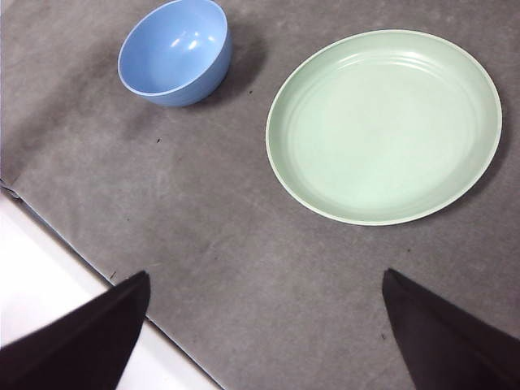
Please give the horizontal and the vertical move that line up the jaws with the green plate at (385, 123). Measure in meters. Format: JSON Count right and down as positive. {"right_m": 0.111, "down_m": -0.009}
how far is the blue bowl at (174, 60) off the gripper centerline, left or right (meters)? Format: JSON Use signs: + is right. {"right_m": -0.116}
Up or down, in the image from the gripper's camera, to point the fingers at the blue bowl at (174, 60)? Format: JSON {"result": "up"}
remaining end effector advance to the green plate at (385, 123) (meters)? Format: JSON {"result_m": 0.241}
